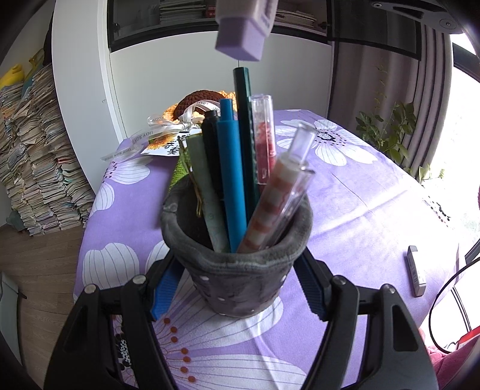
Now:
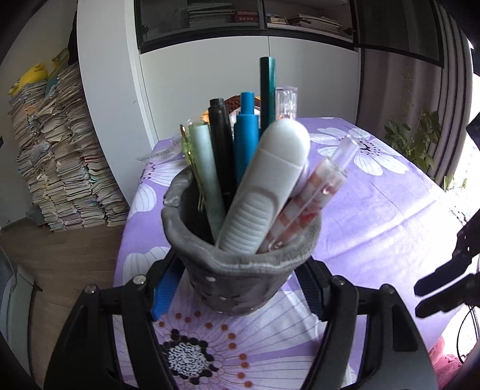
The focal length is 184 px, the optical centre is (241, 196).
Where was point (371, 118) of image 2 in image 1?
[344, 110]
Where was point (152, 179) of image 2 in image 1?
[113, 177]
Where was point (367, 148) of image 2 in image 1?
[332, 139]
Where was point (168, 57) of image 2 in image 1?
[137, 54]
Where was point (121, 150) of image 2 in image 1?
[91, 150]
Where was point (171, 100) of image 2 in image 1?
[139, 97]
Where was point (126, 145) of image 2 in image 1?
[96, 144]
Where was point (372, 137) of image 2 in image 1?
[339, 128]
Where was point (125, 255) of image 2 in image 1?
[84, 253]
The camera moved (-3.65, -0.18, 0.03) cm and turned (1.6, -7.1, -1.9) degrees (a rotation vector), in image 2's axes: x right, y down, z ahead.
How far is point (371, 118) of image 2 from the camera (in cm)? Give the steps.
In image 1: (344, 110)
Lens distortion: too large to triangulate
Estimated depth ≈ 77.1 cm
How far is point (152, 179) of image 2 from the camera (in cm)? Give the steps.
In image 1: (113, 177)
Lens distortion: too large to triangulate
Estimated depth ≈ 30.0 cm
